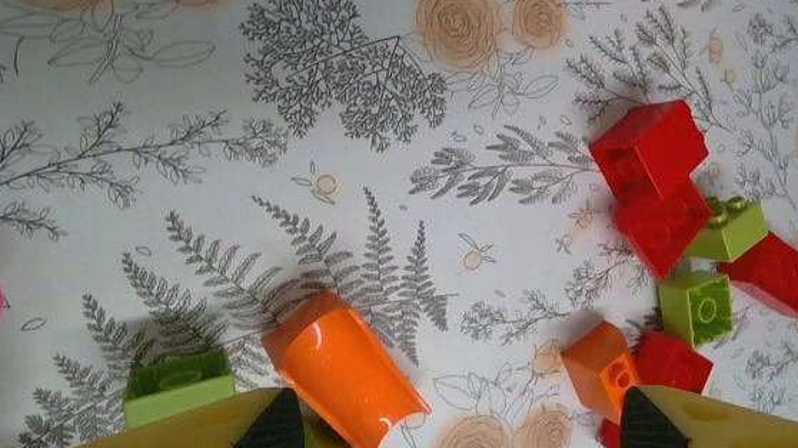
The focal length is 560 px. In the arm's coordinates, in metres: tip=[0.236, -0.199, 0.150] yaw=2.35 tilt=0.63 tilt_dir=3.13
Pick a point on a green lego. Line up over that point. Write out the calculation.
Green lego: at (175, 387)
Going straight down, the gripper lands at: (295, 293)
Gap right in the image ~ -0.043 m
Gap up in the image ~ -0.022 m
Image right, in the arm's axes = (cos(yaw), sin(yaw)) = (cos(2.35), sin(2.35)) = (-0.703, 0.711)
Image up, in the arm's axes = (-sin(yaw), cos(yaw)) = (-0.711, -0.703)
Move = gap right * image right + gap up * image up = -0.043 * (-0.703, 0.711) + (-0.022) * (-0.711, -0.703) = (0.046, -0.015) m
Target = tip + move = (0.236, -0.199) + (0.046, -0.015) = (0.282, -0.214) m
Length of the move = sqrt(0.046**2 + (-0.015)**2) = 0.048 m
Lined up to begin with (within 0.02 m)? 0.048 >= 0.02, so no
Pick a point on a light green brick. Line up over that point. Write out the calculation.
Light green brick: at (737, 225)
Going straight down, the gripper lands at: (295, 293)
Gap right in the image ~ 0.211 m
Gap up in the image ~ 0.020 m
Image right, in the arm's axes = (cos(yaw), sin(yaw)) = (cos(2.35), sin(2.35)) = (-0.703, 0.711)
Image up, in the arm's axes = (-sin(yaw), cos(yaw)) = (-0.711, -0.703)
Move = gap right * image right + gap up * image up = 0.211 * (-0.703, 0.711) + 0.020 * (-0.711, -0.703) = (-0.163, 0.136) m
Target = tip + move = (0.236, -0.199) + (-0.163, 0.136) = (0.073, -0.063) m
Length of the move = sqrt((-0.163)**2 + 0.136**2) = 0.212 m
Lined up to begin with (within 0.02 m)? 0.212 >= 0.02, so no
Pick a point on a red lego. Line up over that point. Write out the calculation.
Red lego: at (654, 146)
Going straight down, the gripper lands at: (295, 293)
Gap right in the image ~ 0.154 m
Gap up in the image ~ 0.058 m
Image right, in the arm's axes = (cos(yaw), sin(yaw)) = (cos(2.35), sin(2.35)) = (-0.703, 0.711)
Image up, in the arm's axes = (-sin(yaw), cos(yaw)) = (-0.711, -0.703)
Move = gap right * image right + gap up * image up = 0.154 * (-0.703, 0.711) + 0.058 * (-0.711, -0.703) = (-0.149, 0.069) m
Target = tip + move = (0.236, -0.199) + (-0.149, 0.069) = (0.087, -0.130) m
Length of the move = sqrt((-0.149)**2 + 0.069**2) = 0.164 m
Lined up to begin with (within 0.02 m)? 0.164 >= 0.02, so no
